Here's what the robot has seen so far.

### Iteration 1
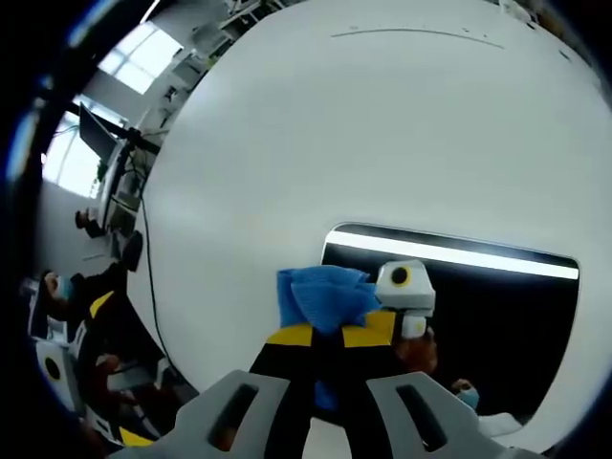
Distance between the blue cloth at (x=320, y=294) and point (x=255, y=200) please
Approx. 12.5 cm

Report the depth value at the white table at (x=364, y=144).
Approx. 15.4 cm

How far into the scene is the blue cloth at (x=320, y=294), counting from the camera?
Approx. 9.8 cm


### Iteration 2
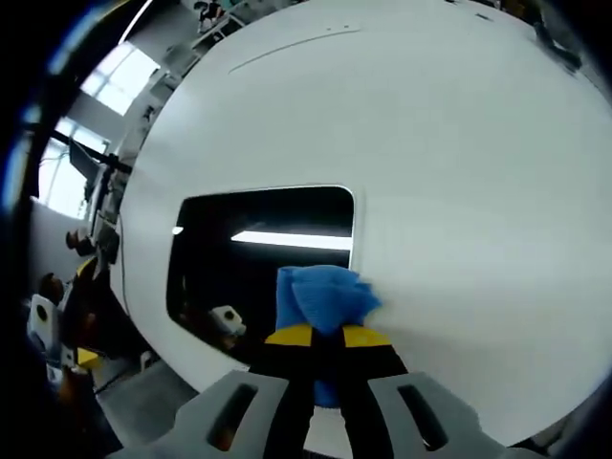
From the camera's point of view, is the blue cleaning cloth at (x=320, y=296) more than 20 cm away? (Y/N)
N

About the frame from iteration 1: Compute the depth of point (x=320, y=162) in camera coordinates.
Approx. 16.6 cm

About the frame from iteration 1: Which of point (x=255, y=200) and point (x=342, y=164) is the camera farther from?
Point (x=255, y=200)

